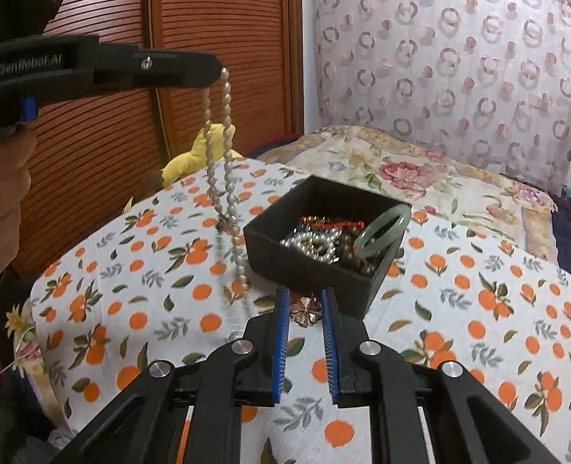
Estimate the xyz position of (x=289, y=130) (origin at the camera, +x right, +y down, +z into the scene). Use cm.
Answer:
(1.8, -55.3, 139.7)

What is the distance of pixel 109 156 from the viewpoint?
0.709 meters

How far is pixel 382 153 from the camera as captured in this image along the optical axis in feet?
4.034

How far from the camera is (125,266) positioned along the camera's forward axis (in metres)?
0.298

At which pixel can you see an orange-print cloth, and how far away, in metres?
(459, 328), 0.200 metres

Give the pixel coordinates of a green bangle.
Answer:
[383,230]

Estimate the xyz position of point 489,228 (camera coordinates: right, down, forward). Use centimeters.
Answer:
(70.1, -1.2, 73.2)

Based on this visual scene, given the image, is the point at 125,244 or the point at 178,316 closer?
the point at 178,316

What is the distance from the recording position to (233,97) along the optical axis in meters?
1.005

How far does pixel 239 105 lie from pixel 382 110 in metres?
1.346

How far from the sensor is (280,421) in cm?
16.0

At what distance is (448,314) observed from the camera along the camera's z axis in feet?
0.705

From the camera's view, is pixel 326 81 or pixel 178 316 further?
pixel 326 81

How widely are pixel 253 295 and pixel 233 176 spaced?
0.270 meters

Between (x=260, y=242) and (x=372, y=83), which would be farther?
(x=372, y=83)

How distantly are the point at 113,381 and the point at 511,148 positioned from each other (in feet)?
7.447

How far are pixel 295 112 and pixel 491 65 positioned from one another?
1.445 meters

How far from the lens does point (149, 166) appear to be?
855 mm

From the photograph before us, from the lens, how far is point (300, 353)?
205 mm
